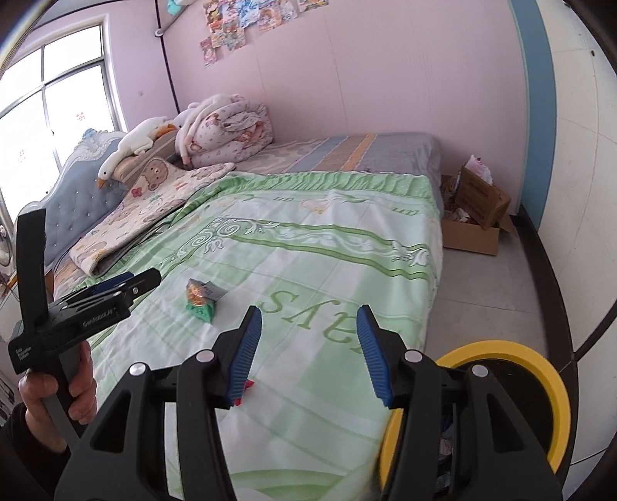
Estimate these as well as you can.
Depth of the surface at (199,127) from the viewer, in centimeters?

The surface at (199,127) sits 126.0 cm from the camera.

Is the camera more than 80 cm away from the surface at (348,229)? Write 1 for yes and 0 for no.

0

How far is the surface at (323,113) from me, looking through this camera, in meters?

The surface at (323,113) is at a depth of 1.433 m.

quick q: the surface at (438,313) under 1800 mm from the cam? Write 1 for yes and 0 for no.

1

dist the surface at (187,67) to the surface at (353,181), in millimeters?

distance from the surface at (187,67) to the surface at (353,181) is roughly 2223 mm

